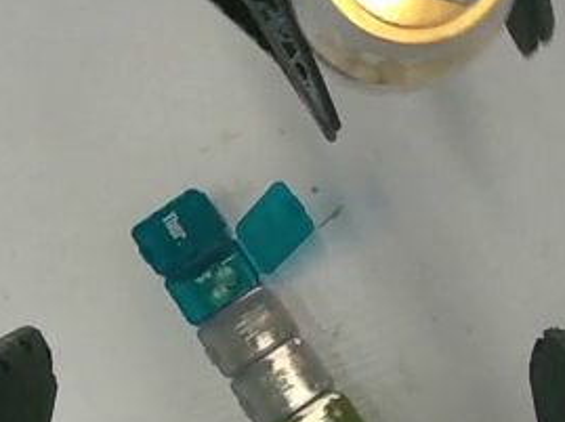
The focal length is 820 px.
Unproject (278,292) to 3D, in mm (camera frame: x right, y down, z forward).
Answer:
(-2, 40, 395)

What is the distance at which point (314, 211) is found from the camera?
40.5 centimetres

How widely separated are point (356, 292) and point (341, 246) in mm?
24

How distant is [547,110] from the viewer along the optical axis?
1.338 feet

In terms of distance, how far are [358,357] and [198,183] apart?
118mm

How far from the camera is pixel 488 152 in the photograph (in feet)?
1.327

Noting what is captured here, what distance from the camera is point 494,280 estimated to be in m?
0.386

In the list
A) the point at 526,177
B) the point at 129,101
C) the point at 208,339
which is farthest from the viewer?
the point at 129,101

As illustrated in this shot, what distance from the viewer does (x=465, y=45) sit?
152 mm

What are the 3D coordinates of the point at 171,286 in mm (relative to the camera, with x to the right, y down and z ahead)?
(-51, 35, 378)

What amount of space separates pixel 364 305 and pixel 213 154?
10.9 centimetres

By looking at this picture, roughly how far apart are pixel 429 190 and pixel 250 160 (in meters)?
0.090

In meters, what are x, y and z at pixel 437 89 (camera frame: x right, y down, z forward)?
(0.079, -0.061, 0.416)

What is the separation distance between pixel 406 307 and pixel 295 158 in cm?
9.3

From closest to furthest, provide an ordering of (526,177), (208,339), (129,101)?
(208,339) < (526,177) < (129,101)

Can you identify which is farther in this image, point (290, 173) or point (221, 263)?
point (290, 173)

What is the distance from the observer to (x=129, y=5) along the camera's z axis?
44.7cm

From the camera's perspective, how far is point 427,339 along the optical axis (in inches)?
15.03

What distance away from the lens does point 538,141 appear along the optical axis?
40.4cm

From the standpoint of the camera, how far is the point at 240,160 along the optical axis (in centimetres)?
41.6

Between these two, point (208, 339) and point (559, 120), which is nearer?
point (208, 339)

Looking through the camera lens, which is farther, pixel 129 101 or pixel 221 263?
pixel 129 101

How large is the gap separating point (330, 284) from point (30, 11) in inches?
8.76
